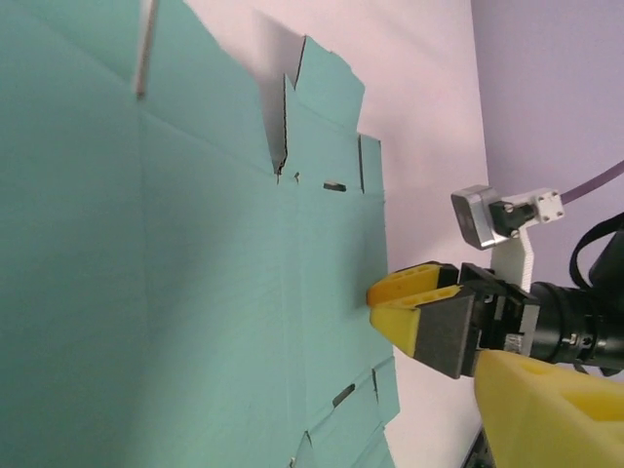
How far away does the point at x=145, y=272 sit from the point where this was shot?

16.6 cm

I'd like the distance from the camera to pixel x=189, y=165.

18.6 cm

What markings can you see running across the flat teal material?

It has faint straight crease lines, along with a few small slots cut through it.

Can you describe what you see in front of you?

A large sheet of teal cardboard, like an unfolded box, lies on a pale surface. On the right, another robot arm with a black and yellow gripper and a small camera reaches to the edge of the cardboard. A blurry yellow finger sits close to the lens in the bottom right corner.

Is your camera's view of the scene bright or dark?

Bright, with soft shadows

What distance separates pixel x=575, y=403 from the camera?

7.0 cm

